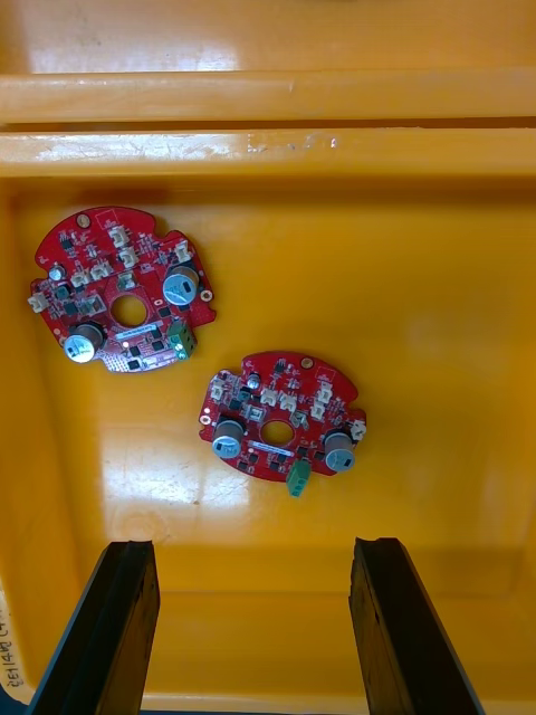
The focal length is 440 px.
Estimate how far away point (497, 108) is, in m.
0.148
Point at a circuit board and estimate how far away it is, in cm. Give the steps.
Position in the image: (86, 264)
Opposite edges: (47, 276), (207, 304)
Size in pixels = √((207 − 47)² + (304 − 276)²) = 162 px
True size ≈ 8.2 cm
Distance = focal length × true size / size in pixels = 440 × 8.2 / 162 = 22.3 cm
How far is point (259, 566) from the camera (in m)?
0.301
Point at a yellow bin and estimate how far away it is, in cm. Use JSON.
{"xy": [396, 177], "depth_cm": 16.6}
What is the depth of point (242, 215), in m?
0.222
